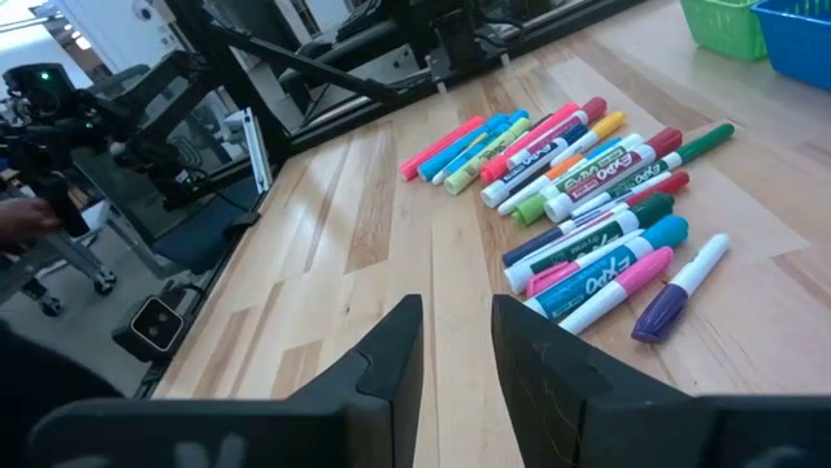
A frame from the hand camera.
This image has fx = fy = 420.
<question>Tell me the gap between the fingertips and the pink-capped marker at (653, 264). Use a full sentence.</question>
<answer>The Euclidean distance from the gripper fingertips to the pink-capped marker at (653, 264) is 18.7 centimetres.</answer>
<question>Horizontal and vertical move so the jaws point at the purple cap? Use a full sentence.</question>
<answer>The alignment correction needed for the purple cap in the gripper's frame is 11.8 centimetres right and 6.0 centimetres down.</answer>
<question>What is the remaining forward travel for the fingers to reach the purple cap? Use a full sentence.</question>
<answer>Moving straight along its axis, the tool tip reaches the level of the purple cap after 9.5 centimetres.</answer>
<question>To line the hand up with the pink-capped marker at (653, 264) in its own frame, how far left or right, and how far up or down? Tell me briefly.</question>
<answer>The gripper should go 12.7 centimetres right and 4.6 centimetres down.</answer>
